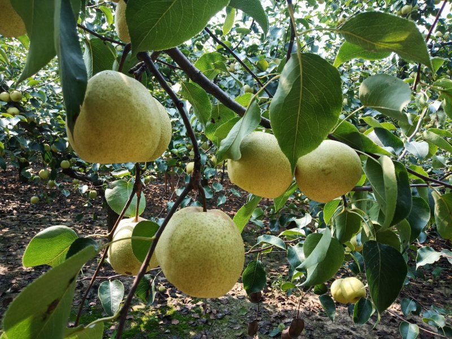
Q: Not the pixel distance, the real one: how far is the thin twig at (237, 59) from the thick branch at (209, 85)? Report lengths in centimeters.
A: 16.8 cm
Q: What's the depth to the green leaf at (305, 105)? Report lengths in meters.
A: Estimated at 0.338 m.
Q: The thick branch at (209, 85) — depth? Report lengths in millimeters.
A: 447 mm.
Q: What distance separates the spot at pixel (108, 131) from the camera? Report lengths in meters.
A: Roughly 0.337 m.
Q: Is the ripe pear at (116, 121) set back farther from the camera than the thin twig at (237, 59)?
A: No.
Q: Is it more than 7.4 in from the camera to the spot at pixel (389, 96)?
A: Yes.
